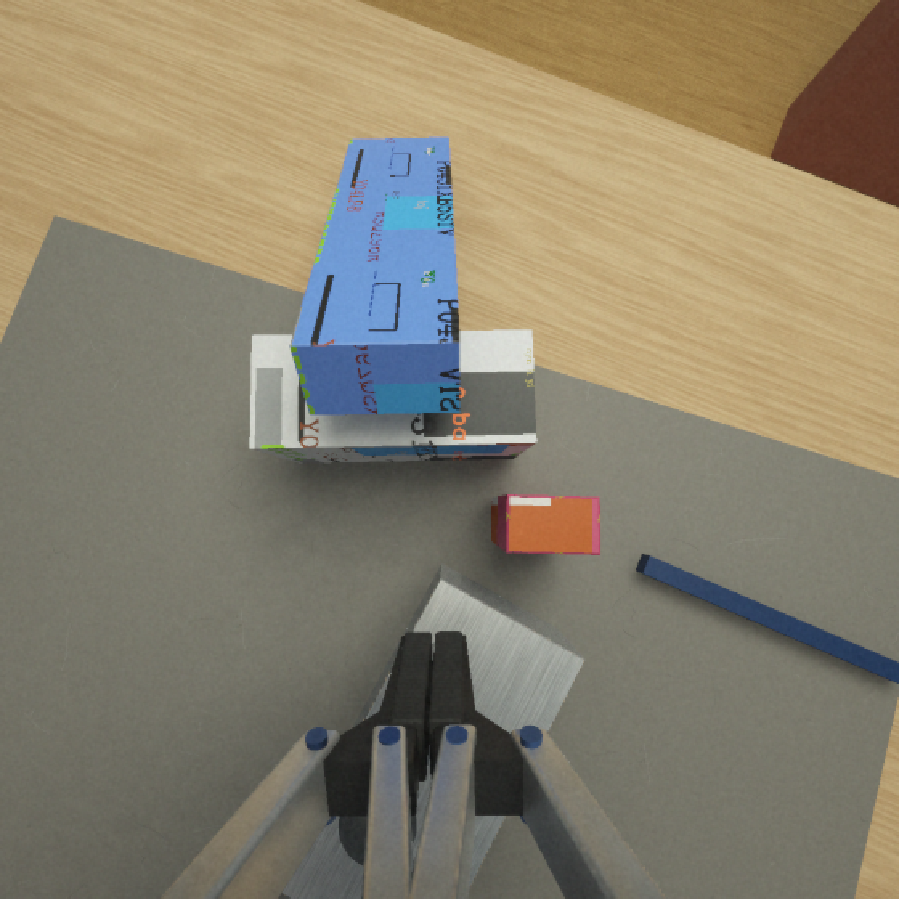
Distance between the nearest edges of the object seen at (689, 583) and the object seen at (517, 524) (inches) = 1.4 inches
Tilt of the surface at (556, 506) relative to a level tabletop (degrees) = 2 deg
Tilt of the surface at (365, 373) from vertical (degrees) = 35 deg
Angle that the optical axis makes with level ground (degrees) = 84 deg
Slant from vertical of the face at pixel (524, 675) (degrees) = 90 deg
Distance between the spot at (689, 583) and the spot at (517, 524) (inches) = 4.0 inches
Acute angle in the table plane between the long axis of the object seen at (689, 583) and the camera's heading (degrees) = 68 deg
